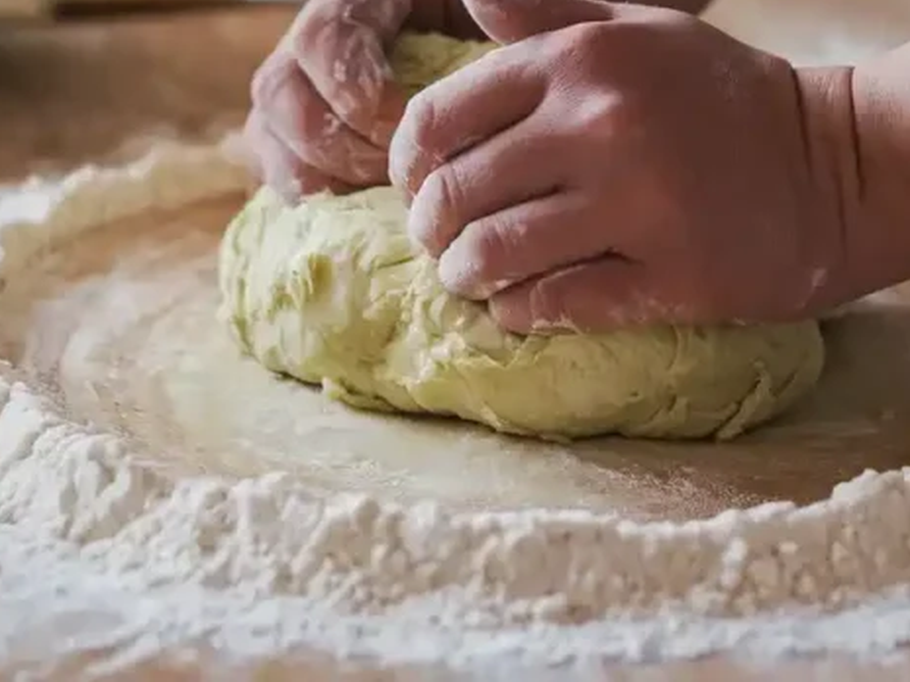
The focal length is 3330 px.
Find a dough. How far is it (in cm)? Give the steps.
Location: (454, 349)
Opposite edges: (220, 253), (791, 404)
Size in the image = √((791 - 220)² + (404 - 253)²) = 591 px
Real size ≈ 20.0 cm
Depth = focal length · real size / size in the image = 3330 · 20.0 / 591 = 112.7 cm
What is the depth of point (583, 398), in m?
1.107
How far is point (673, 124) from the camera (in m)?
1.069
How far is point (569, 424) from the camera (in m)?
1.113
